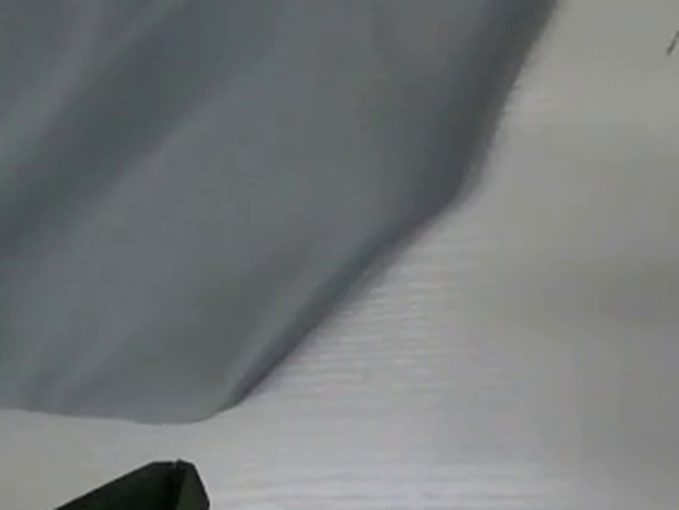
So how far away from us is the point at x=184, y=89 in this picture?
26.6 cm
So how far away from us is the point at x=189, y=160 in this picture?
26.9 cm
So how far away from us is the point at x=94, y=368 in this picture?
28.7 cm
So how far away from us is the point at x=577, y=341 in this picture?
25.0 cm
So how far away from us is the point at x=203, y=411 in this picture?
28.2 cm
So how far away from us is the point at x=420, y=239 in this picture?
25.7 cm
